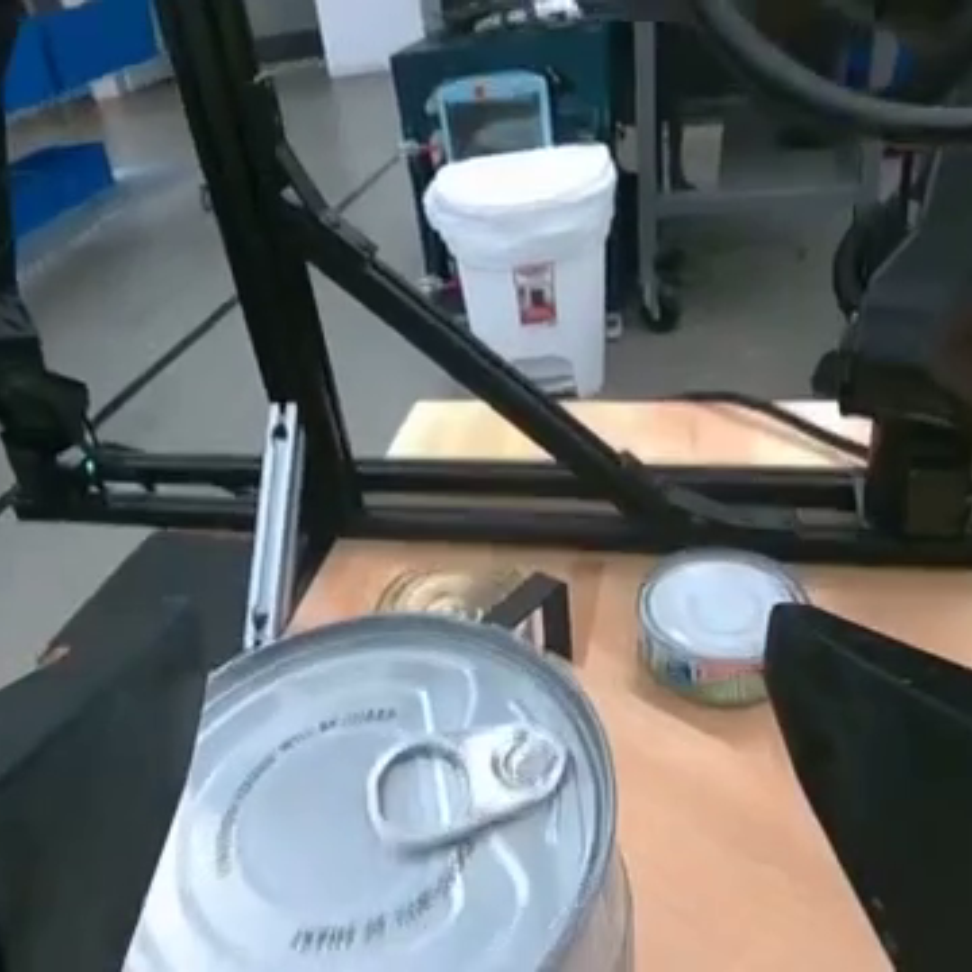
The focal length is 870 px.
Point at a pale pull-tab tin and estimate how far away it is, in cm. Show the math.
Pixel: (508, 757)
Edges: (369, 803), (566, 770)
Apparent size = √((566 − 369)² + (803 − 770)²) = 200 px
Physical size ≈ 3.2 cm
Depth = focal length × physical size ÷ apparent size = 870 × 3.2 ÷ 200 = 13.9 cm
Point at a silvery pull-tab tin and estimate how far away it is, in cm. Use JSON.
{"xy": [479, 886], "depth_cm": 12.3}
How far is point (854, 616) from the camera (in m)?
0.47
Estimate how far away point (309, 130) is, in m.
4.40
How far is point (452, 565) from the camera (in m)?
0.56
